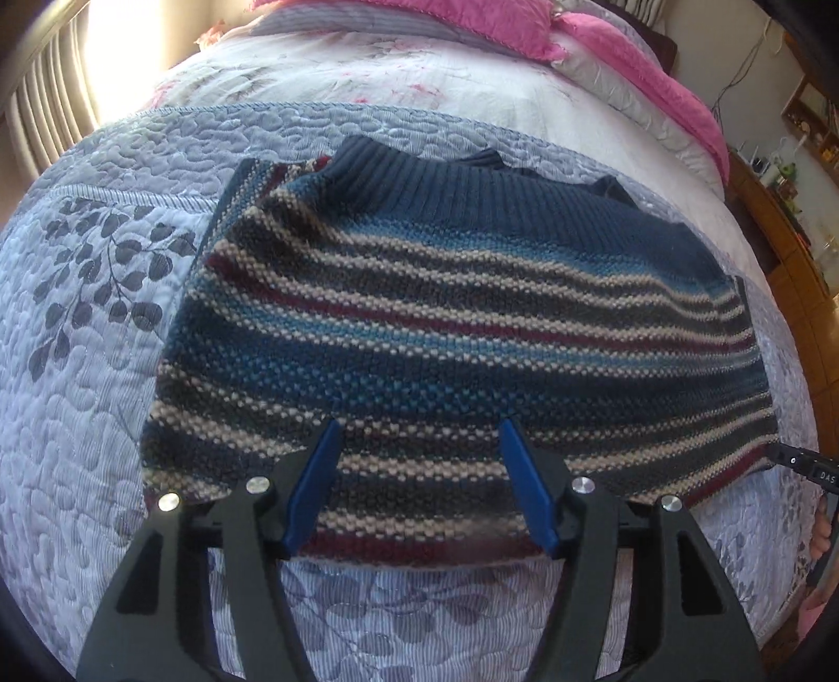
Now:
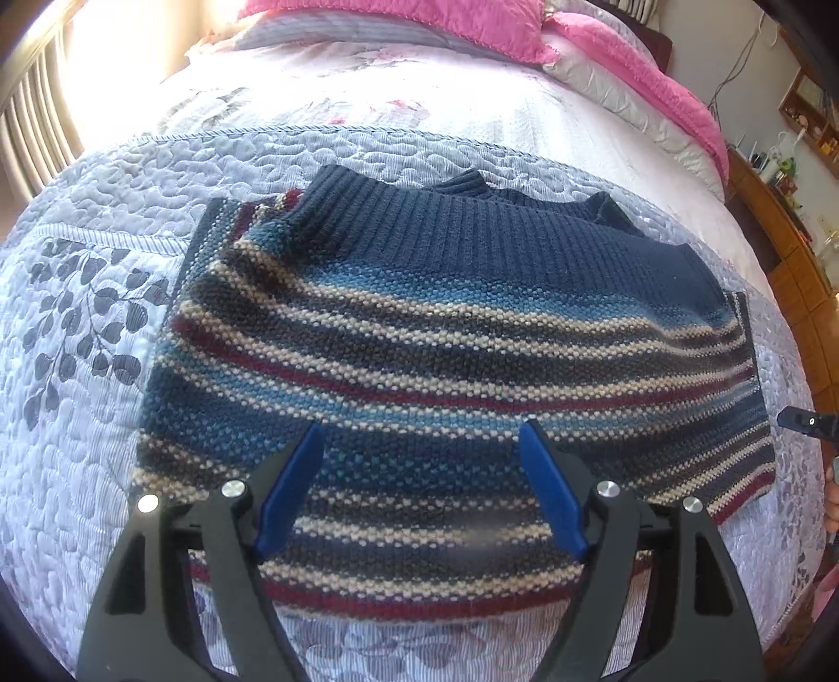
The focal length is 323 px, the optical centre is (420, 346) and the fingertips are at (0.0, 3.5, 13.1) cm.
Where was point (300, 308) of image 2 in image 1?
[333, 253]
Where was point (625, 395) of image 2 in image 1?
[636, 340]
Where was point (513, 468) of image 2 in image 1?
[546, 397]
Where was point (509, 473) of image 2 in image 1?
[543, 402]
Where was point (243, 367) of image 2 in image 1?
[276, 303]
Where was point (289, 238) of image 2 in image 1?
[323, 190]
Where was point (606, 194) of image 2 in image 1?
[613, 177]
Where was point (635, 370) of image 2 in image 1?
[643, 318]
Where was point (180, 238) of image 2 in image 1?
[207, 197]
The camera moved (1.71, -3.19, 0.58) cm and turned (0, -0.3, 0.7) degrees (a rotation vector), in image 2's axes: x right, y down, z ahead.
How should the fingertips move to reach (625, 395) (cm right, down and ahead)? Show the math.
In image 1: (636, 340)
Lens distortion: too large to triangulate
Estimated depth ≈ 15.3 cm
Right of the camera ≈ 11.5 cm
Down from the camera ≈ 2.8 cm
Offset = (right, down, depth) - fingertips = (11.5, 2.8, 15.3) - (0.0, 3.5, 13.1) = (11.5, -0.7, 2.2) cm
Between the fingers? no
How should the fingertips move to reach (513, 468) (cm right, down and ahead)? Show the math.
In image 1: (546, 397)
Lens distortion: too large to triangulate
Estimated depth ≈ 13.8 cm
Right of the camera ≈ 4.3 cm
Down from the camera ≈ 5.7 cm
Offset = (right, down, depth) - fingertips = (4.3, 5.7, 13.8) - (0.0, 3.5, 13.1) = (4.3, 2.2, 0.7) cm
Between the fingers? no
